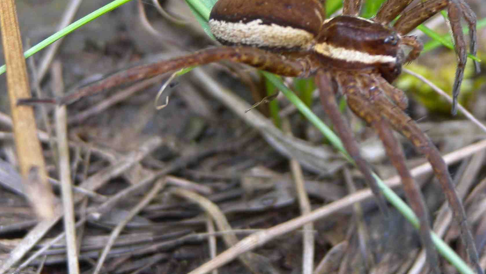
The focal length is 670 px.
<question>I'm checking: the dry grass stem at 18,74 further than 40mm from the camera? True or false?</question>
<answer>true</answer>
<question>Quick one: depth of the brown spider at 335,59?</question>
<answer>74mm.</answer>
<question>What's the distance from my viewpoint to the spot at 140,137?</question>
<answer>That's 82mm.</answer>
